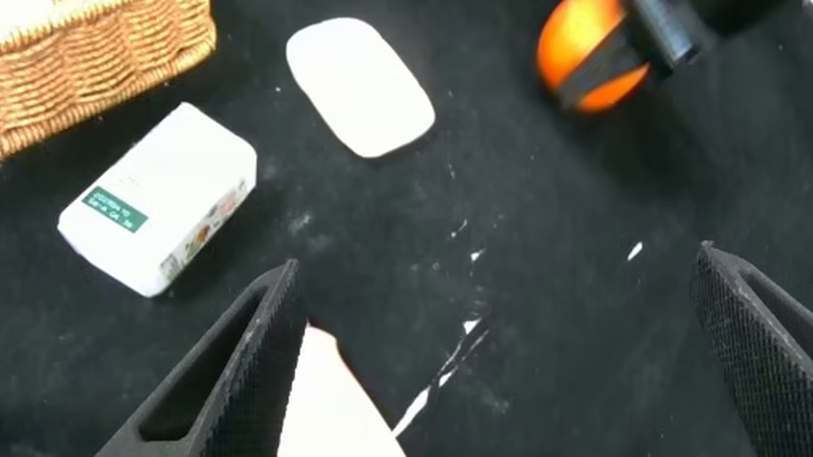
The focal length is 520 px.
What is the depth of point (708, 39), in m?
0.273
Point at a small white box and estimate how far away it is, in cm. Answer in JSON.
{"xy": [149, 215], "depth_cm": 22.2}
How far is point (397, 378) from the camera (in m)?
0.279
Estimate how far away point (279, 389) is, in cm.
10.2
